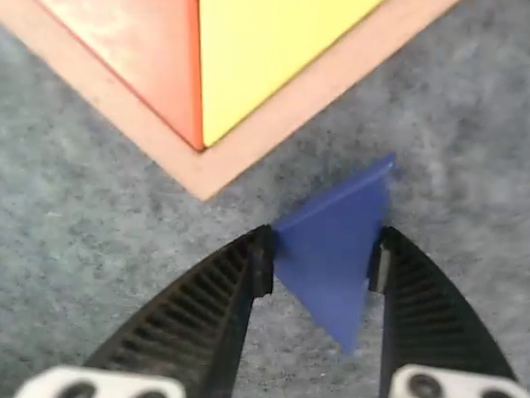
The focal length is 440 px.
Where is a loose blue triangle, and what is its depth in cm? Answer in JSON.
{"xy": [338, 215], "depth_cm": 11.3}
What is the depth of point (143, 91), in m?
0.10
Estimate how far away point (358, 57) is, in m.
0.09
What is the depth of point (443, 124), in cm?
11.2
